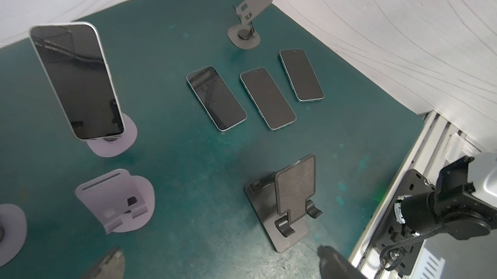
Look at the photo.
> Which way should the camera turn, left or right, for the silver-edged phone to still be visible after whatever is at the centre of the current view has left the frame?
Left
> Suppose a check flags an error unless the silver-edged phone sits left of the gripper from the camera's view. Would the check pass?
Yes
